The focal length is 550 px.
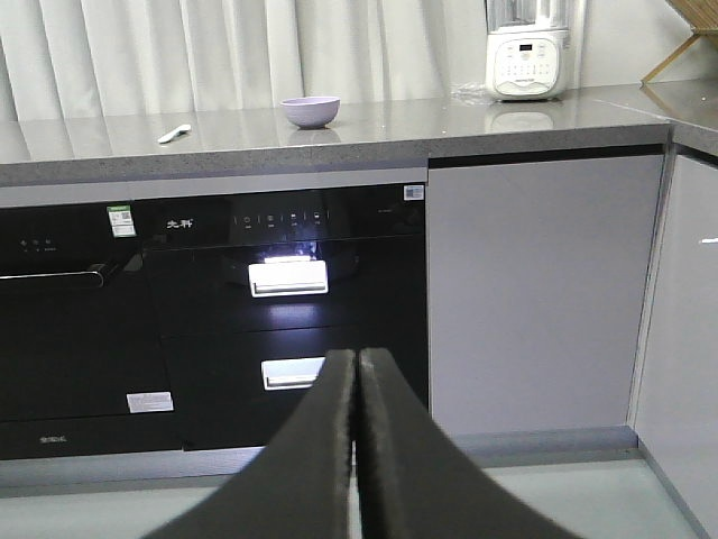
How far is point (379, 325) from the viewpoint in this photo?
1.238 meters

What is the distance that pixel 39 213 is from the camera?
1123mm

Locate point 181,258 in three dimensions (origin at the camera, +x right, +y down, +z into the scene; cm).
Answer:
(-36.6, 1.1, 116.7)

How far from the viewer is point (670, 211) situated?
1.096m

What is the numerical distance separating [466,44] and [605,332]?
0.891 metres

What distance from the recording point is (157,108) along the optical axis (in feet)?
5.480

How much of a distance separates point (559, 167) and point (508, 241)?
0.571ft

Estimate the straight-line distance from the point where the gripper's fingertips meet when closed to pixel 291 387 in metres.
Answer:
1.219

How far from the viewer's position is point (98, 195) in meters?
1.109

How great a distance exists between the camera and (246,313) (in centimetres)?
122.0

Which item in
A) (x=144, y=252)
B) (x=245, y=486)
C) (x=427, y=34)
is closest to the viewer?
(x=245, y=486)

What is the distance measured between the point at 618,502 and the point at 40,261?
1334mm

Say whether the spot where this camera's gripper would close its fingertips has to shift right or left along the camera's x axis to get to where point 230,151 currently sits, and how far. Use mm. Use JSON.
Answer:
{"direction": "left", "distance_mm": 242}

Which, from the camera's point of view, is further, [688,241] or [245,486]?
[688,241]

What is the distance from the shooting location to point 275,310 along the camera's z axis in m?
1.218

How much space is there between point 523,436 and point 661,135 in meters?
0.744

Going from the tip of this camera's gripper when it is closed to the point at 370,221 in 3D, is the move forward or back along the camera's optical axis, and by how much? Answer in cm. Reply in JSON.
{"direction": "forward", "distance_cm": 102.4}

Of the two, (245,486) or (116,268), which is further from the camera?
(116,268)

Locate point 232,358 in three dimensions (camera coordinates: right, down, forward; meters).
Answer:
(-0.281, 0.234, 1.262)

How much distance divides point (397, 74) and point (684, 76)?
2.654 feet

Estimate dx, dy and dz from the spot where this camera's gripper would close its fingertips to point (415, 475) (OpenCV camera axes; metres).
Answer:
(0.007, -0.001, -0.046)

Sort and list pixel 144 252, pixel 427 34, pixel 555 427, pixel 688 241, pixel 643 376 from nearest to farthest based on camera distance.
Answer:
pixel 688 241 < pixel 144 252 < pixel 643 376 < pixel 555 427 < pixel 427 34

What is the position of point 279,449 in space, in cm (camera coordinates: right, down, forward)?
(-1.1, 2.8, 8.0)

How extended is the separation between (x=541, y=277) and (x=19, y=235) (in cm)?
106.2

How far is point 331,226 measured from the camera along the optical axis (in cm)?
114.6

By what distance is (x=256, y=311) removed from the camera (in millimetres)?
1218

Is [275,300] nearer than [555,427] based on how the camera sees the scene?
Yes
